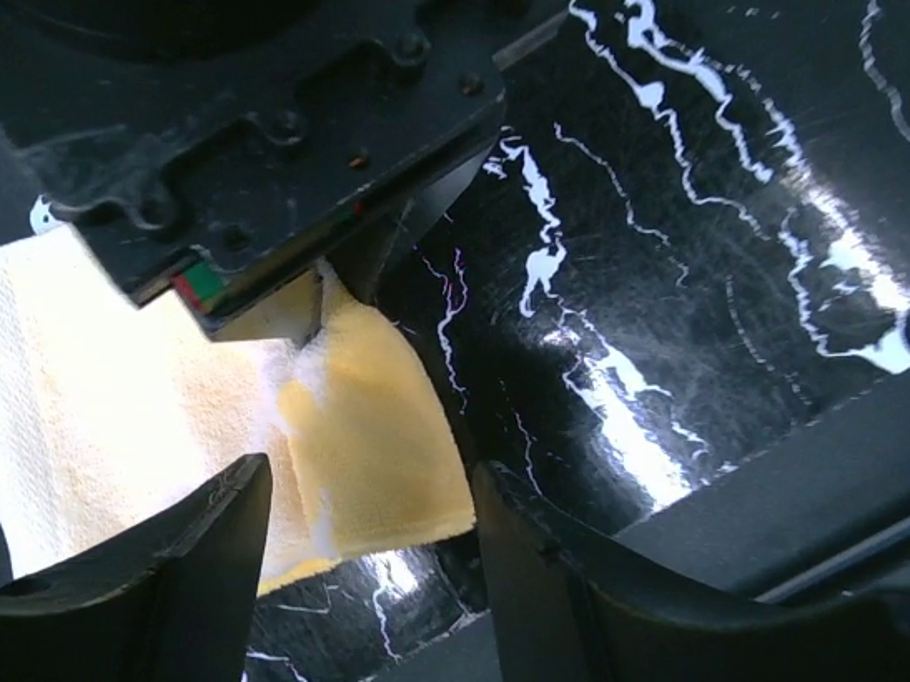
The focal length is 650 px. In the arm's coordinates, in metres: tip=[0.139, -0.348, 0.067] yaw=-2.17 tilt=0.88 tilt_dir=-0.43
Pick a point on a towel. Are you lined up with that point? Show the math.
Towel: pixel (105, 408)
Going straight down, the gripper lands at: (382, 474)
Gap right in the image ≈ -0.094 m
Gap up in the image ≈ 0.014 m
Image right, in the arm's axes = (cos(yaw), sin(yaw)) = (cos(-2.17), sin(-2.17)) = (-0.564, -0.826)
Image up, in the arm's axes = (-sin(yaw), cos(yaw)) = (0.826, -0.564)
Move = gap right × image right + gap up × image up = -0.094 × (-0.564, -0.826) + 0.014 × (0.826, -0.564) = (0.065, 0.070) m
Target = tip + move = (0.139, -0.348) + (0.065, 0.070) = (0.204, -0.278) m
Length of the move = √(0.065² + 0.070²) = 0.096 m
Lined up (within 0.02 m)? 0.096 ≥ 0.02, so no
